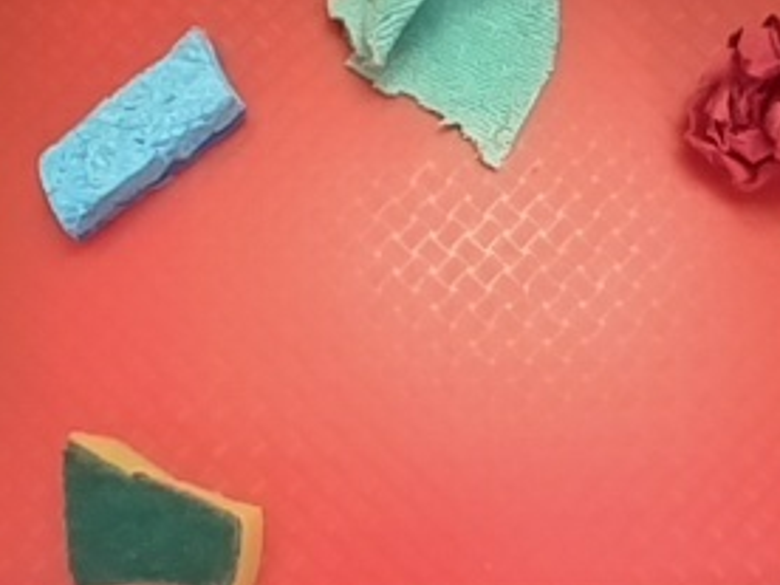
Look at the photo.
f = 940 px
<question>Someone wants to drag the blue sponge to the crumpled red wad. Do they drag it right or left in the picture?</question>
<answer>Right.</answer>
<question>Would the blue sponge turn out narrow enough for fingers spreading to 6 cm?</question>
<answer>Yes.</answer>
